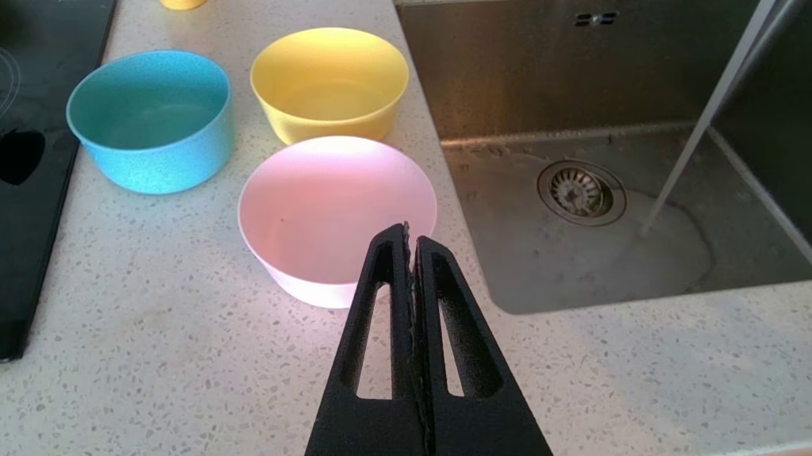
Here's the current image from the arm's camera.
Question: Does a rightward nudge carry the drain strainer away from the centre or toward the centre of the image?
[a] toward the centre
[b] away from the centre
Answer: b

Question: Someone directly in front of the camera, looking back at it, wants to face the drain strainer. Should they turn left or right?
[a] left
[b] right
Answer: a

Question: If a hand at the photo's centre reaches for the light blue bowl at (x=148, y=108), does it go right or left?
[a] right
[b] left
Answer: b

